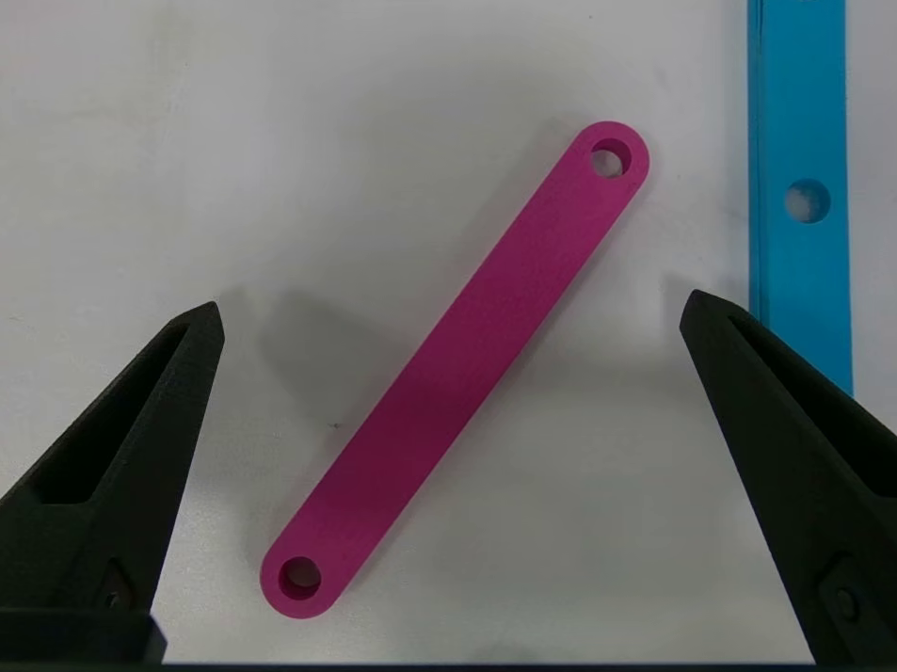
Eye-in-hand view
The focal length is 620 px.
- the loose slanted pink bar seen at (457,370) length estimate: 13 centimetres
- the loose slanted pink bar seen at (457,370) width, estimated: 2 centimetres
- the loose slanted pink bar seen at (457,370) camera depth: 13 centimetres
